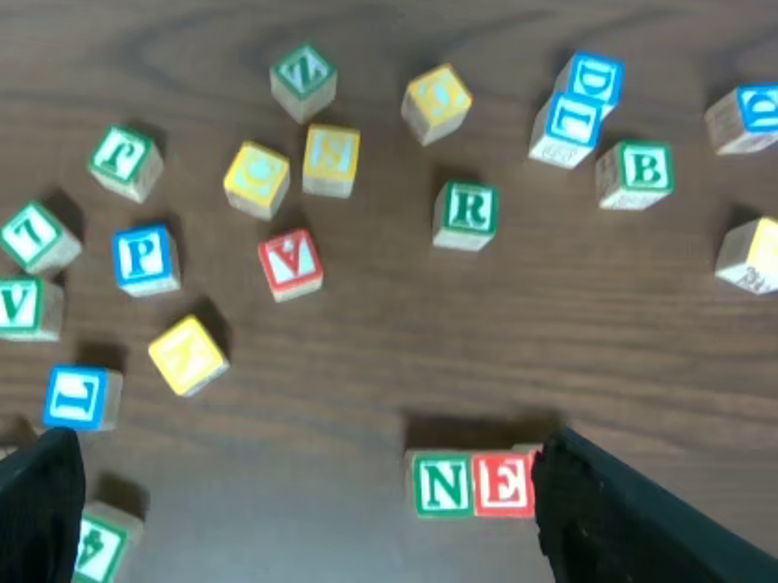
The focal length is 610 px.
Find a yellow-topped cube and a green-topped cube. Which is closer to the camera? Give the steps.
Yellow-topped cube: pixel (184, 353), depth ≈ 32.0 cm
Green-topped cube: pixel (301, 73), depth ≈ 36.2 cm
Compare the depths: 32.0 < 36.2
Closer: yellow-topped cube
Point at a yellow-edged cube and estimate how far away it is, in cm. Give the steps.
Position in the image: (255, 181)
Opposite edges: (230, 167), (283, 194)
Size in pixels = √((283 - 230)² + (194 - 167)²) = 59 px
Physical size ≈ 3.4 cm
Depth = focal length · physical size / size in pixels = 610 · 3.4 / 59 = 35.2 cm
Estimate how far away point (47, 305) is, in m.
0.33
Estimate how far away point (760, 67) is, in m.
0.39
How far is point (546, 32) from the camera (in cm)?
40.1
